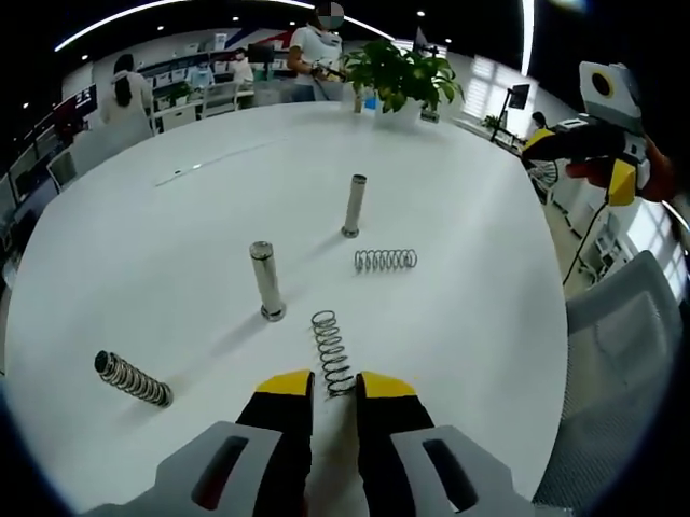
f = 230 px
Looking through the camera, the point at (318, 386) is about 0.118 metres away.
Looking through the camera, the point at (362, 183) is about 0.174 metres away.
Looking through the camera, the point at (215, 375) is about 0.111 metres away.
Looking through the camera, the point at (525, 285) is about 0.195 metres away.
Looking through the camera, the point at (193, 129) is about 0.532 metres away.
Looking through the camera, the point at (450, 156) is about 0.506 metres away.
